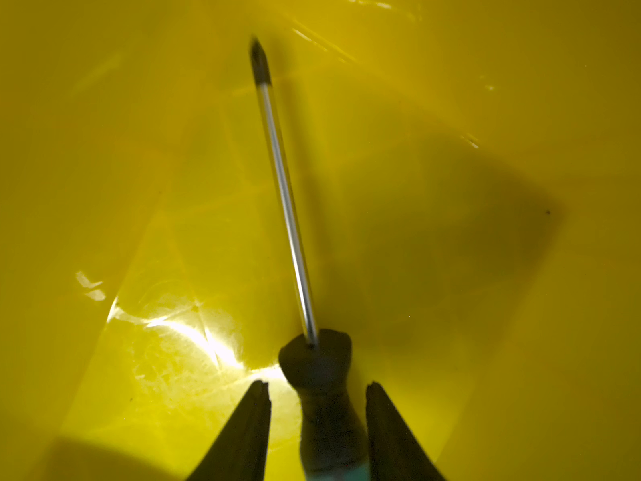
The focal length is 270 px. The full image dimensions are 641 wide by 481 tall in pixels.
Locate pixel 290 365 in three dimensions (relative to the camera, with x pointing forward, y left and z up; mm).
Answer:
(97, 11, -42)

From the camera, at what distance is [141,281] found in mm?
108

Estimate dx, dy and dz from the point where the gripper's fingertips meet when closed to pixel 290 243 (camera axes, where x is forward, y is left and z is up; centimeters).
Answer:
(0.7, 1.3, 5.0)

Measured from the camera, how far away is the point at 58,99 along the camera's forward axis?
5.8cm

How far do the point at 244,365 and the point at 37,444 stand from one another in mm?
80

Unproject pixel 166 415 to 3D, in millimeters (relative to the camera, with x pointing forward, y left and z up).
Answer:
(118, 67, -71)

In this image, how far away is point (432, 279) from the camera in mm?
115

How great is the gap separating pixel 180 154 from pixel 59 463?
0.135 metres

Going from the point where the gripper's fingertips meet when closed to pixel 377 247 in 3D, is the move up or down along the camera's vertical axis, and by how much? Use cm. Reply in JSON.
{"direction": "up", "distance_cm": 4.8}

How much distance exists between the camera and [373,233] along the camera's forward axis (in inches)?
4.32

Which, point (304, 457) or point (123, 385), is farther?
point (123, 385)

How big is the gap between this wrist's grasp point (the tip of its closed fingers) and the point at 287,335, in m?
0.029

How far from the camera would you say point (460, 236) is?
111mm

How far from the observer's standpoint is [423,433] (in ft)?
0.421

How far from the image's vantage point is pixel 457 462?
0.116 meters

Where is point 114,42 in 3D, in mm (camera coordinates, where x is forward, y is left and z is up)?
(62, 47, 42)

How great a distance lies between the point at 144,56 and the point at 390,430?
0.110 m

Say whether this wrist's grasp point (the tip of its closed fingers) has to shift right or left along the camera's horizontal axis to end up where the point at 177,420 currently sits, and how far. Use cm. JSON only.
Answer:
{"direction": "left", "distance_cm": 6.5}

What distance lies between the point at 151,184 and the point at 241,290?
0.159 ft

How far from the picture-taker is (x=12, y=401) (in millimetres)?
84

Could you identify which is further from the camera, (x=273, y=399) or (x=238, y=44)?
(x=273, y=399)

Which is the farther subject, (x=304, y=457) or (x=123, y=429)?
(x=123, y=429)

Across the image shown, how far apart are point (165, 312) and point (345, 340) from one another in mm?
73

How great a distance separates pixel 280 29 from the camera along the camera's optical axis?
9.3cm

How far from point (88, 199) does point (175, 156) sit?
3.1 cm
